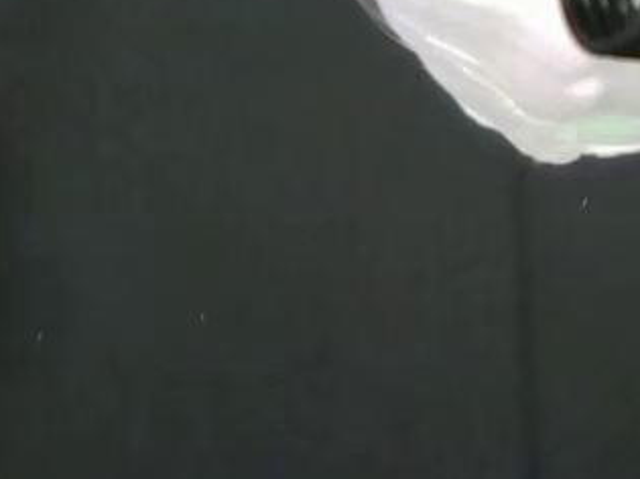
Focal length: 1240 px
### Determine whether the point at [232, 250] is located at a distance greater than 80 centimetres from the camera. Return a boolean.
False

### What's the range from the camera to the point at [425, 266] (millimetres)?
380 millimetres.

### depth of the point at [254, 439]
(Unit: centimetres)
35.6 centimetres.

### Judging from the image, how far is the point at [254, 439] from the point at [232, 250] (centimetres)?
6.1 centimetres.

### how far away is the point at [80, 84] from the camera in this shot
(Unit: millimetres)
410 millimetres.

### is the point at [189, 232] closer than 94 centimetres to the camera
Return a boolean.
True

